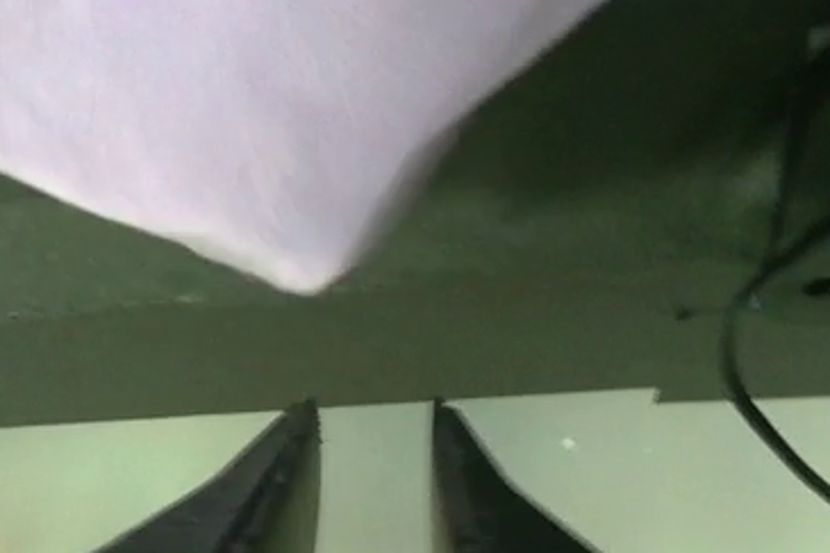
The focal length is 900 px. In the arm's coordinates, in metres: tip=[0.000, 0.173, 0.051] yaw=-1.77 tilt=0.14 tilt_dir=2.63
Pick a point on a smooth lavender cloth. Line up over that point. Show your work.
Smooth lavender cloth: pixel (201, 3)
Where the gripper would land: (387, 230)
Gap right in the picture ~ -0.027 m
Gap up in the picture ~ 0.052 m
Picture right, in the arm's axes = (cos(yaw), sin(yaw)) = (cos(-1.77), sin(-1.77)) = (-0.198, -0.980)
Picture up, in the arm's axes = (-sin(yaw), cos(yaw)) = (0.980, -0.198)
Move = gap right * picture right + gap up * picture up = -0.027 * (-0.198, -0.980) + 0.052 * (0.980, -0.198) = (0.056, 0.016) m
Goal = tip + move = (0.000, 0.173) + (0.056, 0.016) = (0.056, 0.189) m
Length of the move = sqrt(0.056**2 + 0.016**2) = 0.058 m
Lined up before the move (within 0.02 m)? 0.058 >= 0.02, so no
